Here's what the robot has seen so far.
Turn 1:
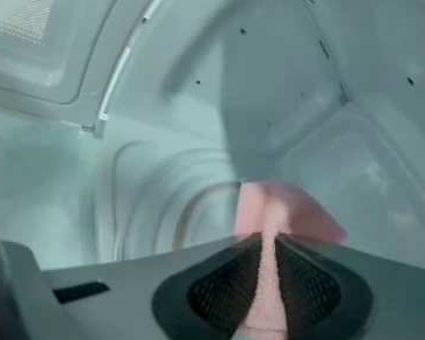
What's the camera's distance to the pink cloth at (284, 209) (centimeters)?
roughly 11.3 centimeters
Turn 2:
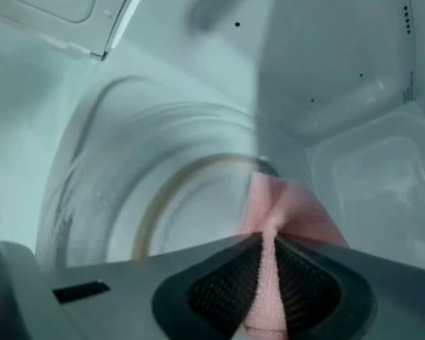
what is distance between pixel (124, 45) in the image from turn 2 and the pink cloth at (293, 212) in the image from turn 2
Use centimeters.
roughly 17.0 centimeters
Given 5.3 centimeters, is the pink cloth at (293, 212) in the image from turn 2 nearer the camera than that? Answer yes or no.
no
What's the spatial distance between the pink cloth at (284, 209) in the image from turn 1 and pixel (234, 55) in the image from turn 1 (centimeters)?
roughly 13.8 centimeters
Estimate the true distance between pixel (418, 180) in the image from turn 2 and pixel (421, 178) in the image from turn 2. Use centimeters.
roughly 0.5 centimeters
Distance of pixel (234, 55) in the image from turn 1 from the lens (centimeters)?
roughly 14.0 centimeters
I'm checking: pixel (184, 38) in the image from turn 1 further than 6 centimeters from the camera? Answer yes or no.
yes
